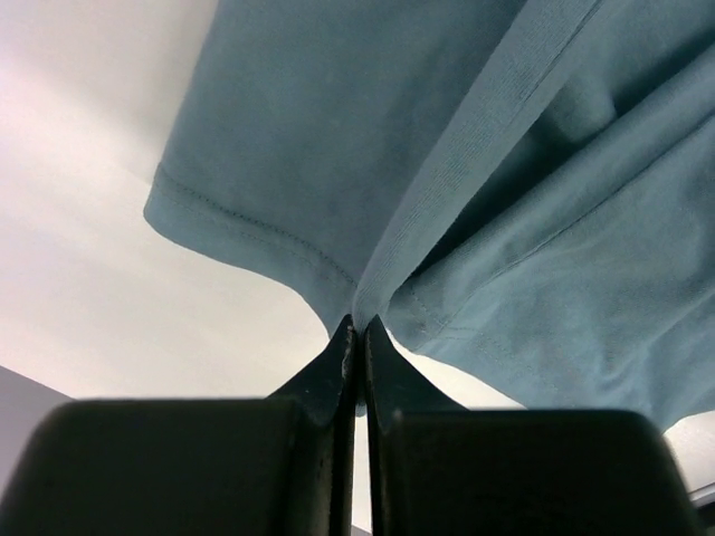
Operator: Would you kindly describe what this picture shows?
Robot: A dark two-jawed gripper is at a raised fold of a blue-grey fabric item with stitched hems, which lies on a pale surface.
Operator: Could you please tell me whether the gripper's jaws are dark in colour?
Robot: Yes, they are dark.
Operator: If I'm looking through this camera, how far away is the cloth @ (369, 290) in cm? Round it. Tell me briefly.
Robot: It's roughly 15 centimetres from the lens.
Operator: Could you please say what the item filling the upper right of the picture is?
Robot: It is a piece of soft blue-grey fabric with stitched seams, possibly a garment.
